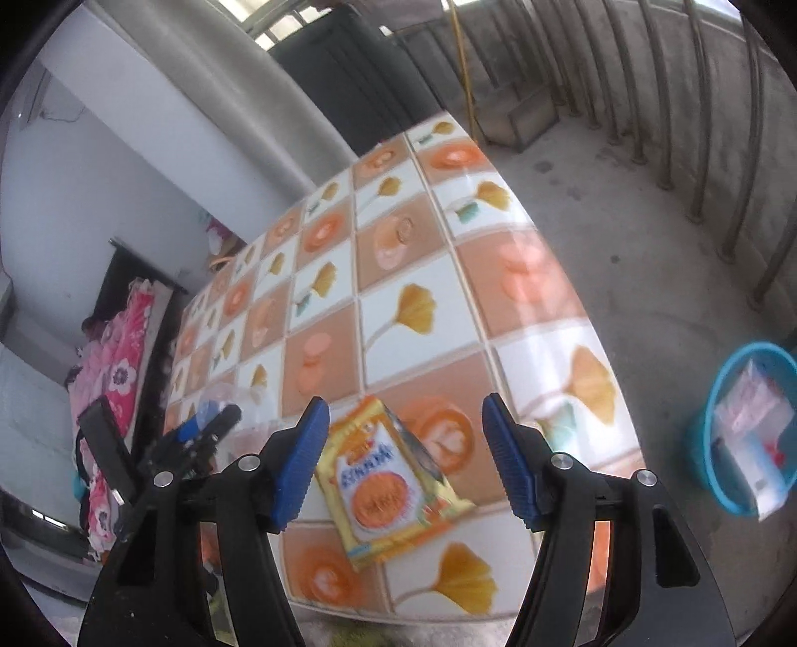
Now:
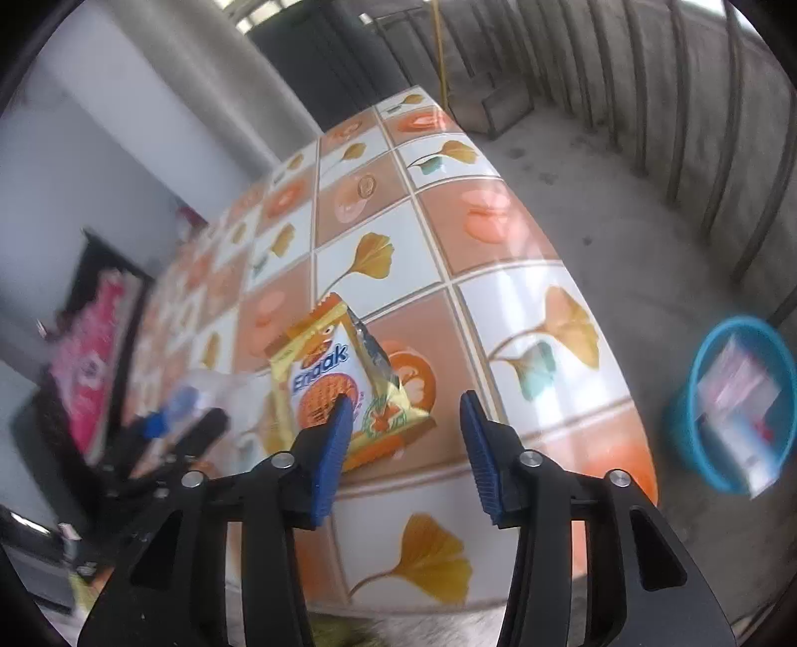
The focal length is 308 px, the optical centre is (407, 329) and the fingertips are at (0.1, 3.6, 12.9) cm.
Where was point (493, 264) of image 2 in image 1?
[527, 326]
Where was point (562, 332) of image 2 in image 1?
[584, 393]
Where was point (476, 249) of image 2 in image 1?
[512, 309]
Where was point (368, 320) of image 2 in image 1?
[412, 377]
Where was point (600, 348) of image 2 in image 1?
[616, 404]
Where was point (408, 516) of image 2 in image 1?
[446, 544]
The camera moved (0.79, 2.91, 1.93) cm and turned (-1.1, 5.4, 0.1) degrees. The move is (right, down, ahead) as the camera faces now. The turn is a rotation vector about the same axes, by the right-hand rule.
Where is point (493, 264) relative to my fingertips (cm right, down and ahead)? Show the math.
Same point in image 1: (527, 326)
Lens distortion: small
Without the rotation = (527, 326) rotated by (1.1, -5.4, -0.1) degrees = (495, 320)
Shift in y = 320 − 264 = 56 px
Pixels from centre = 320 − 329 = -9 px
Depth = (focal length × move down − pixels from centre × move ahead) ÷ shift = (308 × 2.91 − (-9) × 1.93) ÷ 56 = (896.28 − (-17.37)) ÷ 56 = 913.65 ÷ 56 = 16.3 cm
Right of the camera ≈ 4.7 cm
Down from the camera ≈ -3.6 cm
Offset = (right, down, depth) − fingertips = (4.7, -3.6, 16.3) − (0.1, 3.6, 12.9) = (4.6, -7.2, 3.4) cm
Between the fingers? no
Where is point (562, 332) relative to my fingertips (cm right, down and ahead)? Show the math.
Same point in image 1: (584, 393)
Lens distortion: too large to triangulate
Depth by eye ≈ 12.9 cm
Right of the camera ≈ 7.1 cm
Down from the camera ≈ 0.2 cm
Offset = (right, down, depth) − fingertips = (7.1, 0.2, 12.9) − (0.1, 3.6, 12.9) = (7.0, -3.4, 0.0) cm
Between the fingers? no
